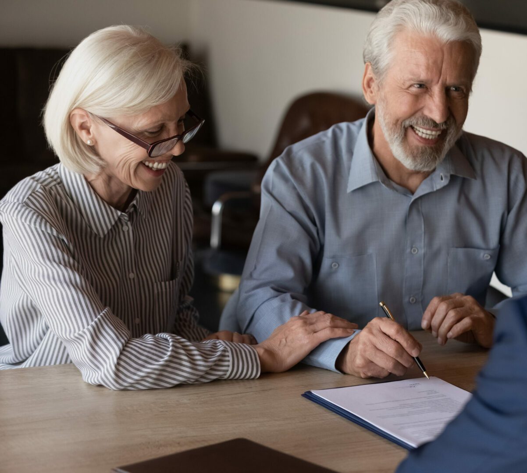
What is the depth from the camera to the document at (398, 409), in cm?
168.4
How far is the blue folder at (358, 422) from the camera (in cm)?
165.0
